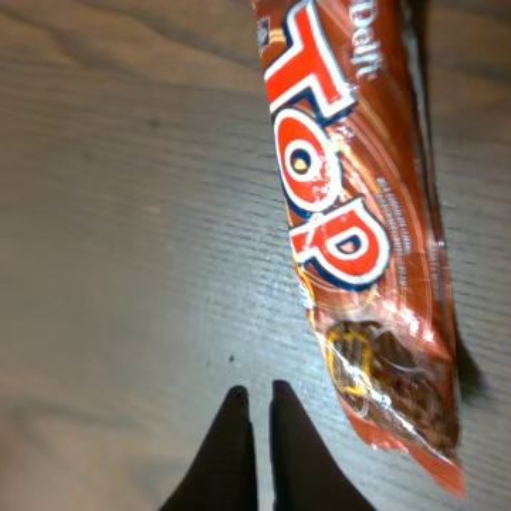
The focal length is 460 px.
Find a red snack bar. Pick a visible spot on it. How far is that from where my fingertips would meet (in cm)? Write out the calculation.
Where the fingertips would meet: pixel (246, 422), depth ~ 9.5 cm
Red snack bar: pixel (338, 50), depth ~ 12.5 cm
Forward = object depth - fingertip depth = 12.5 - 9.5 = 3.0 cm
Right of the fingertips ~ 2.5 cm
Down from the fingertips ~ -9.0 cm
Distance = sqrt(forward**2 + right**2 + down**2) = sqrt(3.0**2 + 2.5**2 + (-9.0)**2) = 9.8 cm
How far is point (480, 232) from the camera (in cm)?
14.9
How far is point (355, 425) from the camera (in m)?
0.17
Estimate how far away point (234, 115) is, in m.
0.17
